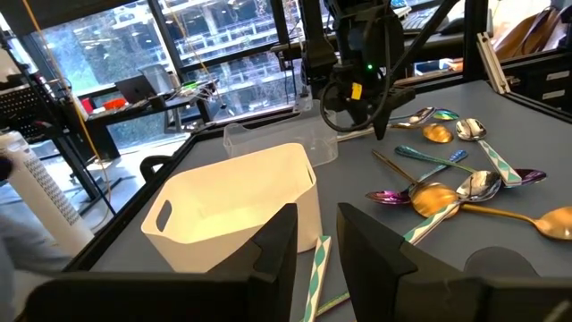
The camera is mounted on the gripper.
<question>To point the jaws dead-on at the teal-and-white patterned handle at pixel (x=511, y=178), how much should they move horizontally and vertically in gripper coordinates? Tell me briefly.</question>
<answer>Move 24.2 centimetres to the right and 7.1 centimetres down.</answer>
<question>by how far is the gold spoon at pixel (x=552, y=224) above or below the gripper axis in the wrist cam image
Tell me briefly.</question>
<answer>Around 9.1 centimetres down, I think.</answer>
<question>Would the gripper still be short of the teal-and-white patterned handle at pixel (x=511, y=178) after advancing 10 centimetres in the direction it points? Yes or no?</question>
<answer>yes</answer>
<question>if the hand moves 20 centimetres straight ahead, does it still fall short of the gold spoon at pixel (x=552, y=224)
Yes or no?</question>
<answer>no</answer>
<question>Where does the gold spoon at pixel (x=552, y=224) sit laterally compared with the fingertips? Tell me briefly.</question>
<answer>Should be 23.8 centimetres to the right.</answer>
